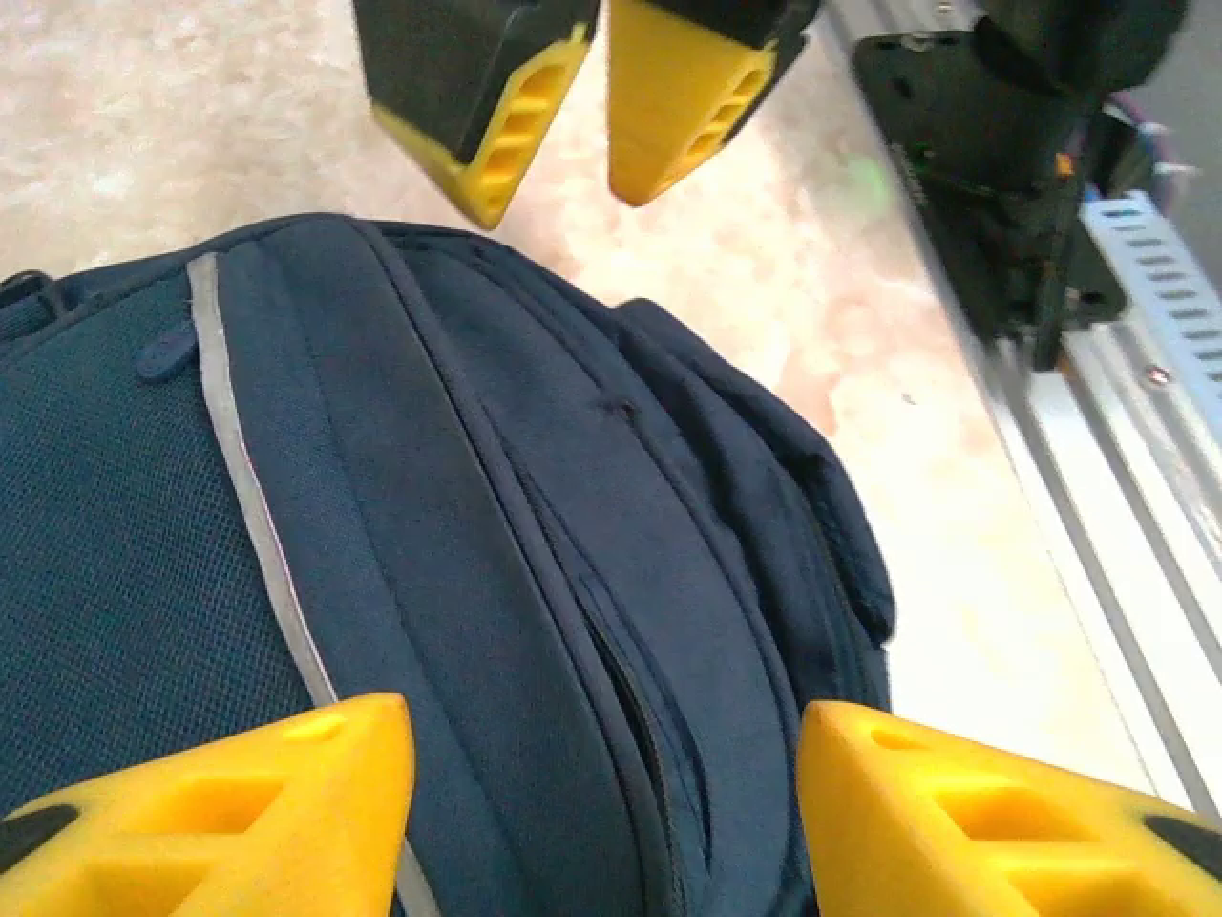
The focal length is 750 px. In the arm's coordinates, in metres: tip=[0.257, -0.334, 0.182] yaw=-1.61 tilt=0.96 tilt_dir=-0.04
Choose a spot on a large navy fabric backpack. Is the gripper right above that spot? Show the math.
Large navy fabric backpack: at (337, 373)
Going straight down, the gripper lands at: (598, 824)
Error right in the picture: about -0.070 m
Error up in the picture: about 0.099 m
Picture right, in the arm's axes = (cos(yaw), sin(yaw)) = (cos(-1.61), sin(-1.61)) = (-0.039, -0.999)
Picture up, in the arm's axes = (-sin(yaw), cos(yaw)) = (0.999, -0.039)
Move = error right * picture right + error up * picture up = -0.070 * (-0.039, -0.999) + 0.099 * (0.999, -0.039) = (0.102, 0.066) m
Goal = tip + move = (0.257, -0.334) + (0.102, 0.066) = (0.359, -0.268) m
Distance to move = sqrt(0.102^2 + 0.066^2) = 0.121 m
Lined up (within 0.02 m)? 0.121 >= 0.02, so no
